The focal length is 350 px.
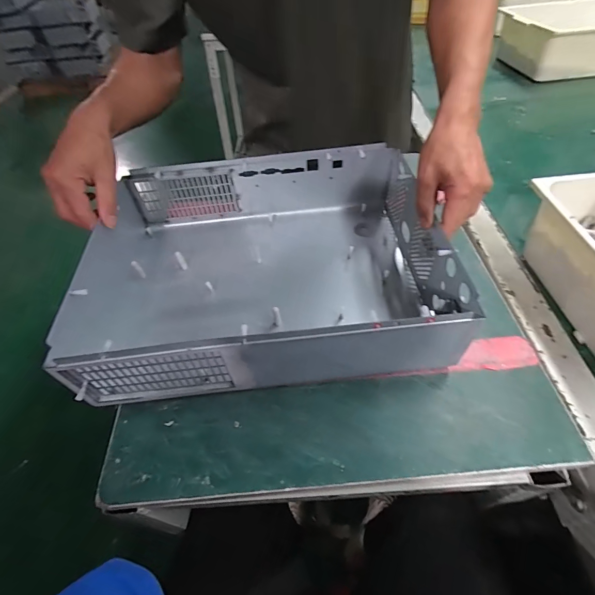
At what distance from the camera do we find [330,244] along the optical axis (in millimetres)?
541

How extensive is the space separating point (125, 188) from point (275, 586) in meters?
0.585

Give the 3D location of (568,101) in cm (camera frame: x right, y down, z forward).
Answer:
(63.6, -45.9, 81.0)

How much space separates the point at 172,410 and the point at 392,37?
2.044 feet

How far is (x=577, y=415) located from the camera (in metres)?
0.376

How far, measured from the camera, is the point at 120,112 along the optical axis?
1.464ft

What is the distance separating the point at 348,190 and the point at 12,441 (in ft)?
4.381

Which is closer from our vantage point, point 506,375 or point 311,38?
point 506,375

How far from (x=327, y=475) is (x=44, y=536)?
1.484 meters

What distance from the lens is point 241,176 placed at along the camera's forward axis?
1.764 feet

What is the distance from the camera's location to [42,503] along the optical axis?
125.2cm

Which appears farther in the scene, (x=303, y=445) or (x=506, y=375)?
(x=506, y=375)

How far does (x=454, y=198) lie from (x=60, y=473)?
1589mm

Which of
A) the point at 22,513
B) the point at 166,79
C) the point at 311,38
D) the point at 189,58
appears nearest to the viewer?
the point at 311,38

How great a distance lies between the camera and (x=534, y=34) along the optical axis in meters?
0.868

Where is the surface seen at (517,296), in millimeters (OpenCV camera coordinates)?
(306, -1, 481)

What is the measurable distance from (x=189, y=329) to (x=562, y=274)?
1.671ft

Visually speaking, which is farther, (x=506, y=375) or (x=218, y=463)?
(x=506, y=375)

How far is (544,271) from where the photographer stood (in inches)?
19.46

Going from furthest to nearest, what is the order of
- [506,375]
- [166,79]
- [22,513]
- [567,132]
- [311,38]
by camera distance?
1. [22,513]
2. [567,132]
3. [166,79]
4. [311,38]
5. [506,375]

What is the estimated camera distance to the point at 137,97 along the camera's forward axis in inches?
18.90

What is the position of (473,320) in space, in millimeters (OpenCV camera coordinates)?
(168, 22, 329)

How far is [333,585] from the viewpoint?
743mm
